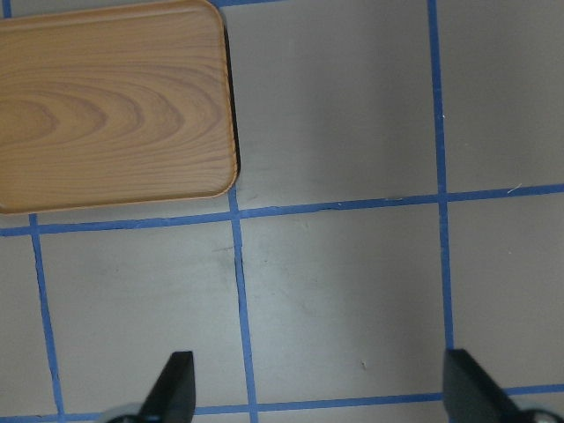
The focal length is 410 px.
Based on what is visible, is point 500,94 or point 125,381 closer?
point 500,94

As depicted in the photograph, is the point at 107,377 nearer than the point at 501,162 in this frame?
No

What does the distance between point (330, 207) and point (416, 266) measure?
12.3cm

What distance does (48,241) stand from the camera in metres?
0.490

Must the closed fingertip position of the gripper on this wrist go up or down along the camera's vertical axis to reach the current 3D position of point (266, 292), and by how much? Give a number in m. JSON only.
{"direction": "down", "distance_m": 0.039}

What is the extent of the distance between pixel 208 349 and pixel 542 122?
470 mm

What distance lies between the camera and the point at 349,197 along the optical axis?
0.474 meters

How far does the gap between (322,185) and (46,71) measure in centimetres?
34.5

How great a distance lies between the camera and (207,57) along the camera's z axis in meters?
0.461

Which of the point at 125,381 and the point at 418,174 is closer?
the point at 418,174

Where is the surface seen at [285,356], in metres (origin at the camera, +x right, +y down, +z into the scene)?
(-0.001, 0.176, 0.493)

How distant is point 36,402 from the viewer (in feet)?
1.673

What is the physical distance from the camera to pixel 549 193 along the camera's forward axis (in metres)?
0.466

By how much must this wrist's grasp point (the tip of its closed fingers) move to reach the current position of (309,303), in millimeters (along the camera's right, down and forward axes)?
(17, 52, 326)

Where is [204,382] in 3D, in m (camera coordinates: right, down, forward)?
(-0.100, 0.211, 0.500)

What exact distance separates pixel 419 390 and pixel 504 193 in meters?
0.256

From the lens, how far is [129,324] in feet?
1.628

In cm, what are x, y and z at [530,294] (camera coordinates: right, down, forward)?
(28.7, 9.9, 47.8)

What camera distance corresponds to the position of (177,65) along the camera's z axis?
46.4cm

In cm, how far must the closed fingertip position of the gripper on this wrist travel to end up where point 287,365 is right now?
35.8

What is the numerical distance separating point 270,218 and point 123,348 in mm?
242

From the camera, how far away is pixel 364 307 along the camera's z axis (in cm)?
48.5

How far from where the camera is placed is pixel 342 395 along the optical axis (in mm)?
496

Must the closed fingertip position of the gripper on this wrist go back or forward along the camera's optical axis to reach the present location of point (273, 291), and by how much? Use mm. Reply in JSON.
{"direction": "forward", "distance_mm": 326}

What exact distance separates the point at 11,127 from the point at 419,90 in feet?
1.558
